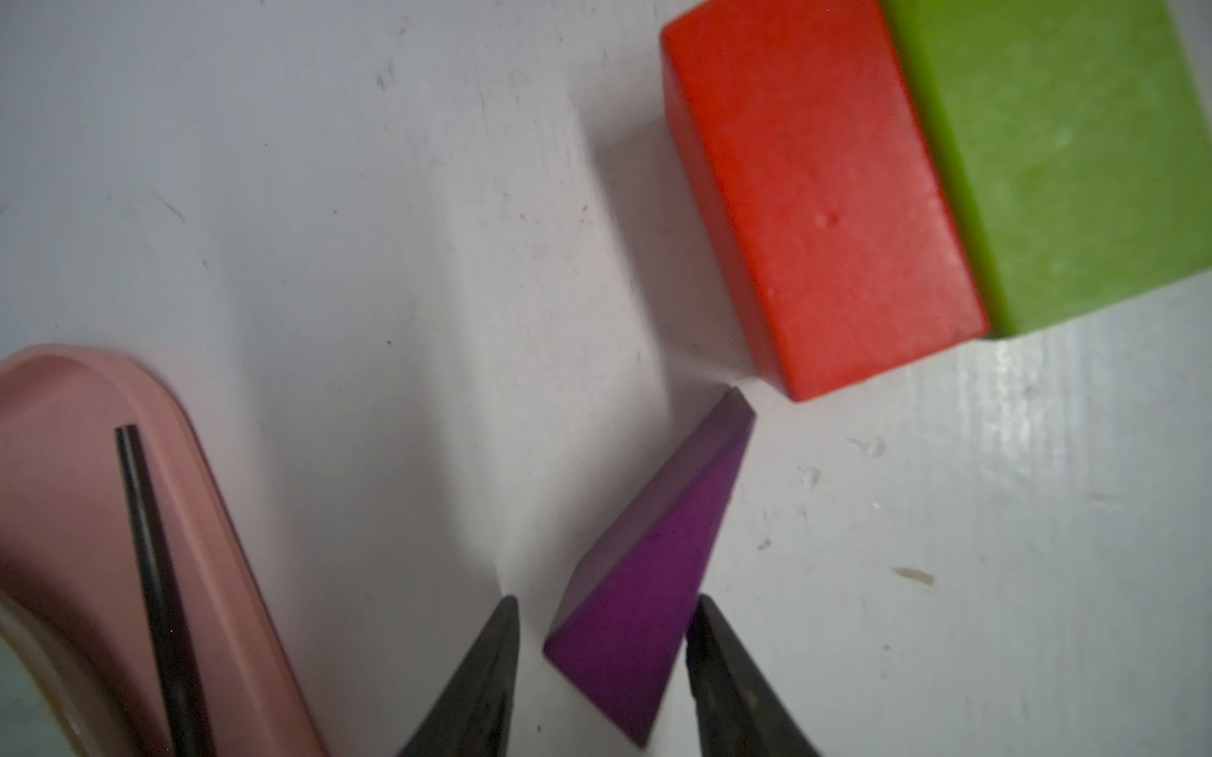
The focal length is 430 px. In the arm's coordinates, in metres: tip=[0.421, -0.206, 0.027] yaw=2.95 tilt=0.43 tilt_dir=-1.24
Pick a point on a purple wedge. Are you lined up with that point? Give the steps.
Purple wedge: pixel (642, 590)
Going straight down, the gripper lands at: (603, 610)
Gap right in the picture ≈ 0.010 m
Gap up in the picture ≈ 0.015 m
Picture right, in the arm's axes = (cos(yaw), sin(yaw)) = (cos(2.95), sin(2.95)) = (-0.982, 0.190)
Picture up, in the arm's axes = (-sin(yaw), cos(yaw)) = (-0.190, -0.982)
Move = gap right × picture right + gap up × picture up = 0.010 × (-0.982, 0.190) + 0.015 × (-0.190, -0.982) = (-0.013, -0.013) m
Goal = tip + move = (0.421, -0.206) + (-0.013, -0.013) = (0.408, -0.219) m
Distance to move = √((-0.013)² + (-0.013)²) = 0.018 m
Lined up (within 0.02 m)? 0.018 < 0.02, so yes
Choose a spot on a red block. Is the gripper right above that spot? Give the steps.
Red block: pixel (820, 197)
Going straight down, the gripper lands at: (603, 610)
Gap right in the picture ≈ 0.037 m
Gap up in the picture ≈ 0.077 m
Picture right, in the arm's axes = (cos(yaw), sin(yaw)) = (cos(2.95), sin(2.95)) = (-0.982, 0.190)
Picture up, in the arm's axes = (-sin(yaw), cos(yaw)) = (-0.190, -0.982)
Move = gap right × picture right + gap up × picture up = 0.037 × (-0.982, 0.190) + 0.077 × (-0.190, -0.982) = (-0.051, -0.069) m
Goal = tip + move = (0.421, -0.206) + (-0.051, -0.069) = (0.370, -0.275) m
Distance to move = √((-0.051)² + (-0.069)²) = 0.086 m
Lined up (within 0.02 m)? 0.086 ≥ 0.02, so no
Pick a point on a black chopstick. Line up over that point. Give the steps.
Black chopstick: pixel (151, 590)
Going straight down, the gripper lands at: (603, 610)
Gap right in the picture ≈ -0.138 m
Gap up in the picture ≈ -0.014 m (measured parallel to the ground, though from here the point appears above the landing spot)
Picture right, in the arm's axes = (cos(yaw), sin(yaw)) = (cos(2.95), sin(2.95)) = (-0.982, 0.190)
Picture up, in the arm's axes = (-sin(yaw), cos(yaw)) = (-0.190, -0.982)
Move = gap right × picture right + gap up × picture up = -0.138 × (-0.982, 0.190) + (-0.014) × (-0.190, -0.982) = (0.138, -0.012) m
Goal = tip + move = (0.421, -0.206) + (0.138, -0.012) = (0.559, -0.218) m
Distance to move = √(0.138² + (-0.012)²) = 0.139 m
Already lined up (within 0.02 m)? 0.139 ≥ 0.02, so no
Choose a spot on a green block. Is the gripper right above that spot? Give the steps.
Green block: pixel (1062, 164)
Going straight down, the gripper lands at: (603, 610)
Gap right in the picture ≈ 0.067 m
Gap up in the picture ≈ 0.079 m
Picture right, in the arm's axes = (cos(yaw), sin(yaw)) = (cos(2.95), sin(2.95)) = (-0.982, 0.190)
Picture up, in the arm's axes = (-sin(yaw), cos(yaw)) = (-0.190, -0.982)
Move = gap right × picture right + gap up × picture up = 0.067 × (-0.982, 0.190) + 0.079 × (-0.190, -0.982) = (-0.081, -0.065) m
Goal = tip + move = (0.421, -0.206) + (-0.081, -0.065) = (0.340, -0.271) m
Distance to move = √((-0.081)² + (-0.065)²) = 0.104 m
Lined up (within 0.02 m)? 0.104 ≥ 0.02, so no
